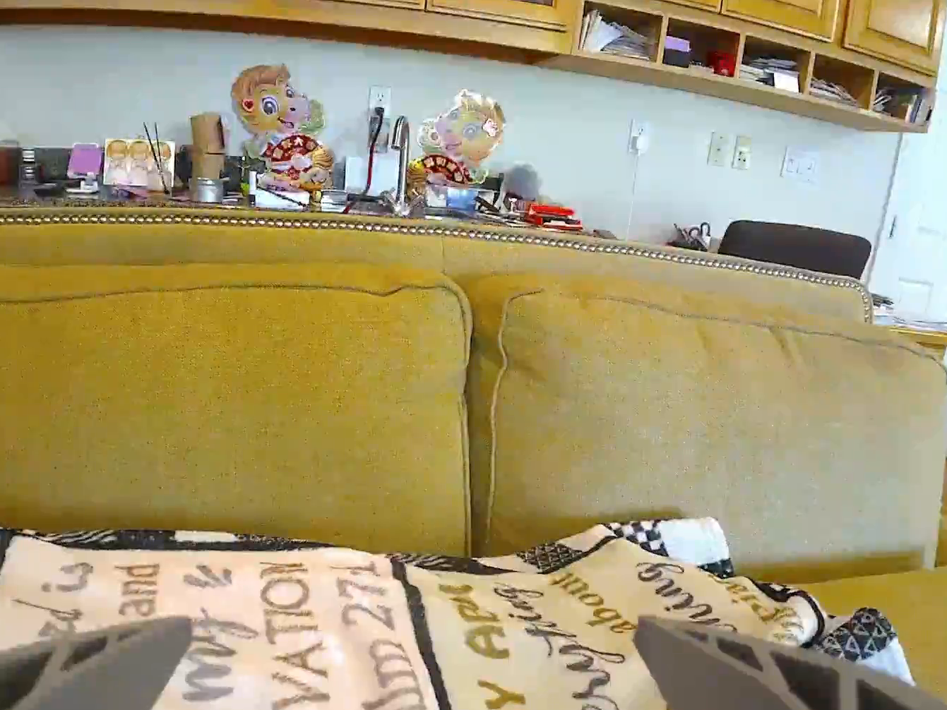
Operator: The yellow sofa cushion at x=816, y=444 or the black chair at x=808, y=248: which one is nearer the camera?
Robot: yellow sofa cushion
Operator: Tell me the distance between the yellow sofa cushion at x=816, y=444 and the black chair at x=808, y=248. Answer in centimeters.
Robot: 112.4
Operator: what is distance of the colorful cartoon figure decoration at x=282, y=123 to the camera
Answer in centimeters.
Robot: 206.8
